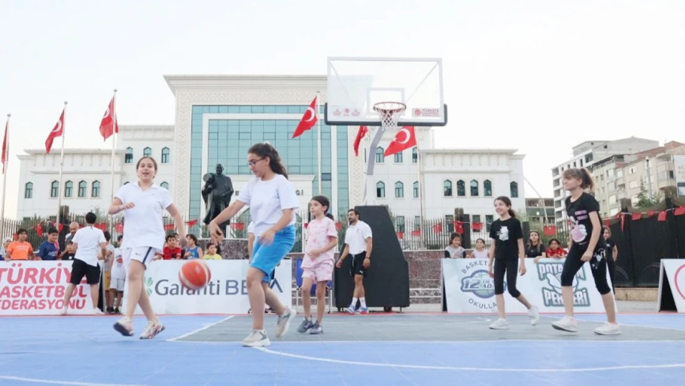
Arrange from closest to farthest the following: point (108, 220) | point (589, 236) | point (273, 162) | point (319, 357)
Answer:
point (319, 357)
point (273, 162)
point (589, 236)
point (108, 220)

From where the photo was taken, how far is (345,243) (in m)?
11.4

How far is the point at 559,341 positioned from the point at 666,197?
42.9 feet

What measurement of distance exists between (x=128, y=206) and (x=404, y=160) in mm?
58210

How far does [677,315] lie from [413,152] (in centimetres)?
5354

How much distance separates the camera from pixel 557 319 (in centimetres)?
938

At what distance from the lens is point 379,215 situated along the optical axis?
1209 centimetres

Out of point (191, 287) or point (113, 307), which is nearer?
point (191, 287)

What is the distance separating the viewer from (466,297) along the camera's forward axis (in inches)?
476

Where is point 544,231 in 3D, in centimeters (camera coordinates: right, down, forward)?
(808, 153, 2234)

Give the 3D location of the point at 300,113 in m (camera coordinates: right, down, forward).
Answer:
(-4.26, -7.96, 56.31)

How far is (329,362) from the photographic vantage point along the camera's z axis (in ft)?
13.5

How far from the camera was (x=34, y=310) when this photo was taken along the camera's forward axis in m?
11.6

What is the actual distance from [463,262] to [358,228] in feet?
9.25

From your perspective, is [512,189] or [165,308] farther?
[512,189]

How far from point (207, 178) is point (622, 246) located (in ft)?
43.9

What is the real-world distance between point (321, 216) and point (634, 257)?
1405 cm

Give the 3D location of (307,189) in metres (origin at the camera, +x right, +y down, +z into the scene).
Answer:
(-3.42, -0.36, 54.78)

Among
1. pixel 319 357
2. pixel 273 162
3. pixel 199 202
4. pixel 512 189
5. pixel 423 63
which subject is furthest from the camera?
pixel 512 189

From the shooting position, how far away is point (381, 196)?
2457 inches

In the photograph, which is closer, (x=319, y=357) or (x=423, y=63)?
(x=319, y=357)

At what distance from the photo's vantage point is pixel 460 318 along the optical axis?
394 inches

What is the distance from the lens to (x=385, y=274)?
11734 millimetres
